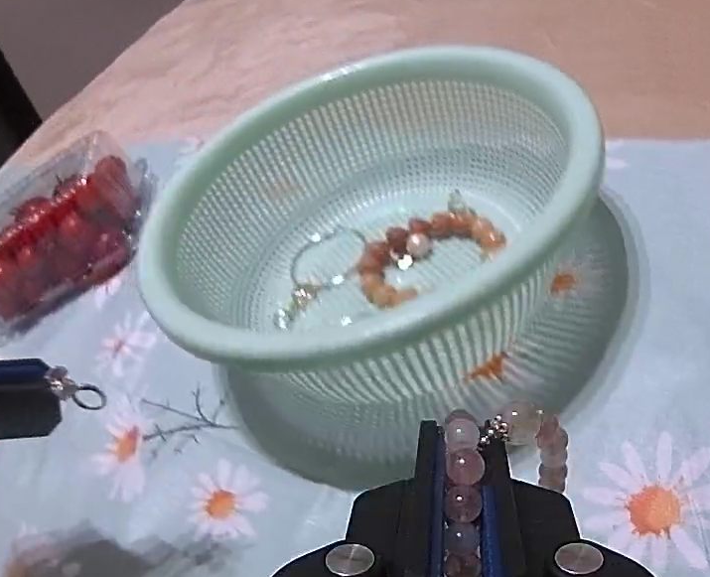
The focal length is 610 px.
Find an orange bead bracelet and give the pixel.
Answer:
(441, 230)

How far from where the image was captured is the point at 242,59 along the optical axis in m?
0.652

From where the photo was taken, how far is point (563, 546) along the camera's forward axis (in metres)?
0.077

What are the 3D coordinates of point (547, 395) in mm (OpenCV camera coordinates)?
(77, 43, 234)

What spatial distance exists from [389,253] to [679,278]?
146 mm

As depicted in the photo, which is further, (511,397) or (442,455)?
(511,397)

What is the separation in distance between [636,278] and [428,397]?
106 millimetres

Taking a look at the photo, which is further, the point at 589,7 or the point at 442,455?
the point at 589,7

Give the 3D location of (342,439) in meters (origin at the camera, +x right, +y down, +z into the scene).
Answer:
(-0.006, 0.065, 0.260)

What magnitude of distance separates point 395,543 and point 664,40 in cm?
42.8

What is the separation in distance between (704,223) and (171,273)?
0.799 feet

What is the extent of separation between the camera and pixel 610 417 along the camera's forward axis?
0.216 m

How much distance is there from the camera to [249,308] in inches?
12.62

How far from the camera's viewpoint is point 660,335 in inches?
8.95

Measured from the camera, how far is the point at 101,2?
76.74 inches

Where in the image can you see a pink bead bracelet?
(552, 449)

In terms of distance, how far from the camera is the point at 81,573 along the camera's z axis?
0.251 meters

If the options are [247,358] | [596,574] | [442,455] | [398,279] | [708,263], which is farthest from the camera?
[398,279]

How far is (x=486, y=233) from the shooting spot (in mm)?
299

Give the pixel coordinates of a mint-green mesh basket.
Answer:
[582, 142]
